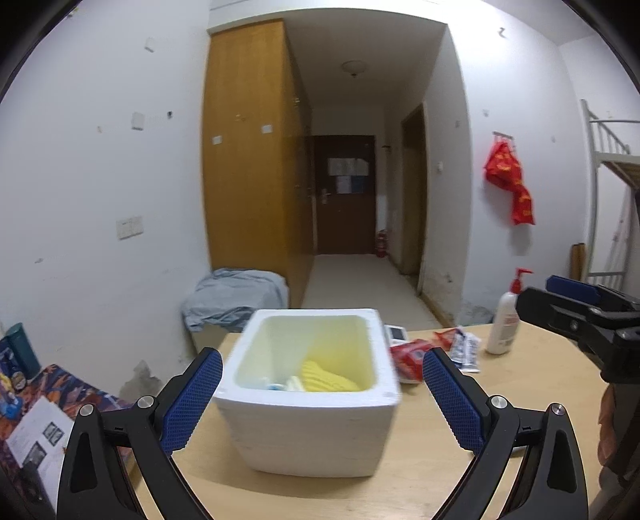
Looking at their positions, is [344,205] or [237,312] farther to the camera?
[344,205]

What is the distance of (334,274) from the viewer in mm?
3306

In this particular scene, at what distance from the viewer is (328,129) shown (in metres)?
3.545

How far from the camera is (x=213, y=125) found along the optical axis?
4.463 ft

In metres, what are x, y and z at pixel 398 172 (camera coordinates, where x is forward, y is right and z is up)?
(2.990, 1.038, 1.434)

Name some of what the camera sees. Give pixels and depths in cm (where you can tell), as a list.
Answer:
- wooden table (423, 471): 23.0 cm
- white foam box (320, 424): 19.3 cm
- yellow foam net (326, 378)

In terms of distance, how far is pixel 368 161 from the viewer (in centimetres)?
369.3

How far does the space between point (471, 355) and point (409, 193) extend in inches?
107.88

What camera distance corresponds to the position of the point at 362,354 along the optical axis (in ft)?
1.045

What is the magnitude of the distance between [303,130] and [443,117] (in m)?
1.656

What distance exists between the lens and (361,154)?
3662 millimetres

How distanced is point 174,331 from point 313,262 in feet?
9.089

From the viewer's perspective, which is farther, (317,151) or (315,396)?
(317,151)

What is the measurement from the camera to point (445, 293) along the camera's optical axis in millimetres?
1873

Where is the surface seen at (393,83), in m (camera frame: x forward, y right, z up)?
(2.270, 0.905, 2.447)

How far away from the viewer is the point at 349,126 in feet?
11.487

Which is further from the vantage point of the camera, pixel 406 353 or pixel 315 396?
pixel 406 353

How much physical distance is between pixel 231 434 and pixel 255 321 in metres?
0.157
